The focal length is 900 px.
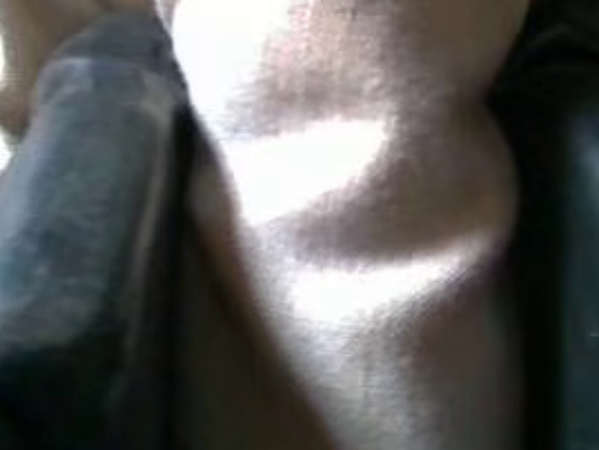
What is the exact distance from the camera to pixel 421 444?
60 millimetres

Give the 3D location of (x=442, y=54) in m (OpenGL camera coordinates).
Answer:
(0.010, 0.012, -0.061)

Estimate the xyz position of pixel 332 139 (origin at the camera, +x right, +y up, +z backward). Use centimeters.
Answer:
(0.2, 0.6, -6.2)

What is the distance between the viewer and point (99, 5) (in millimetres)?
86

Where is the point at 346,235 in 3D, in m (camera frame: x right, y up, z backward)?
(0.003, -0.001, -0.061)

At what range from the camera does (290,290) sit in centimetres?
6.3

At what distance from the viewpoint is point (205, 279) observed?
0.07 metres

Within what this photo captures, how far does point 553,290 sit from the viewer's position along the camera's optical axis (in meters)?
0.06

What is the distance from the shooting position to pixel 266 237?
63 mm

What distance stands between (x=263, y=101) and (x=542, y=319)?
0.03 meters

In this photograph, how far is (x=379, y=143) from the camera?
0.199 ft

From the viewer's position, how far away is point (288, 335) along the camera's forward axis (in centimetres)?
6.3

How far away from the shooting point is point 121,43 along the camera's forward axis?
0.08 metres
